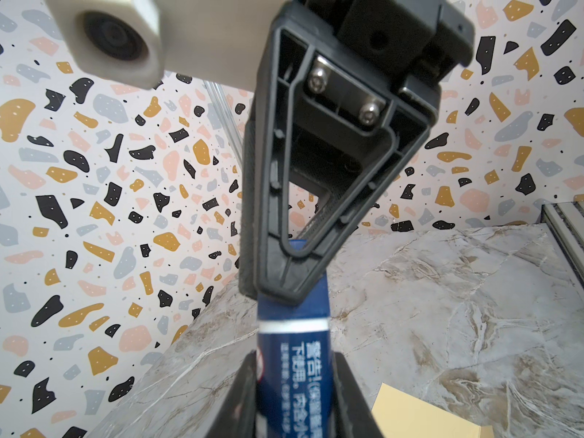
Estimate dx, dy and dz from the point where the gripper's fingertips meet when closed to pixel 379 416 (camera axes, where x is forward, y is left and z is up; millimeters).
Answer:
(200, -107, -174)

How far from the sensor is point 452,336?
343mm

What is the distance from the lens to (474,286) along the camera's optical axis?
401 millimetres

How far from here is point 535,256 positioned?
1.340 ft

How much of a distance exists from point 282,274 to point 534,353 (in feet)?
1.30

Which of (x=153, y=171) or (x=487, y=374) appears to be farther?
(x=153, y=171)

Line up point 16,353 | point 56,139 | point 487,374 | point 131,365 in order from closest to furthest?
point 487,374
point 16,353
point 56,139
point 131,365

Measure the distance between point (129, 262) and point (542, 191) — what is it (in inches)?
34.78

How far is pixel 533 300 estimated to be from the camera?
345 mm

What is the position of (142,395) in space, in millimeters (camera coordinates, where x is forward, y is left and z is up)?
(458, 283, -313)

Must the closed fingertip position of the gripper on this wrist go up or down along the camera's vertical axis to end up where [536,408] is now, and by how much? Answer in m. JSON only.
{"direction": "down", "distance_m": 0.134}

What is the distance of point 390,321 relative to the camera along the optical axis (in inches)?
15.82

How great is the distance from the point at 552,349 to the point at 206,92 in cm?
87.1

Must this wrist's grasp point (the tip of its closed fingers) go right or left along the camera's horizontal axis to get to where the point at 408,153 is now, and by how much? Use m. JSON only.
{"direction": "right", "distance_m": 0.041}

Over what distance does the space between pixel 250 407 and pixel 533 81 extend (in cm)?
65.2

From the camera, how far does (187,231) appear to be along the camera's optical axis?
644 millimetres

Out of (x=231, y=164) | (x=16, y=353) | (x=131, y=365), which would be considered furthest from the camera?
(x=231, y=164)

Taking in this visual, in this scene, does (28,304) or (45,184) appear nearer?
(28,304)

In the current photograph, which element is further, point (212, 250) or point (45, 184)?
point (212, 250)

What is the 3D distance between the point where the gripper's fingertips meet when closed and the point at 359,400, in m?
0.03

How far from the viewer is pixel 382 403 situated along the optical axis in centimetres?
30.1

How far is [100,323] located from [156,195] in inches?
10.66

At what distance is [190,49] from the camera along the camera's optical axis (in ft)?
0.35

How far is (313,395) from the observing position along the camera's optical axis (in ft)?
0.22

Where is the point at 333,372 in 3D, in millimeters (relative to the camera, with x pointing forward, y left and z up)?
(75, -13, -45)

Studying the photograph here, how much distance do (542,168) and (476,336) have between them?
385 millimetres

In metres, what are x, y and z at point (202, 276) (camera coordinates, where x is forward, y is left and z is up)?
(0.666, 0.242, -0.148)
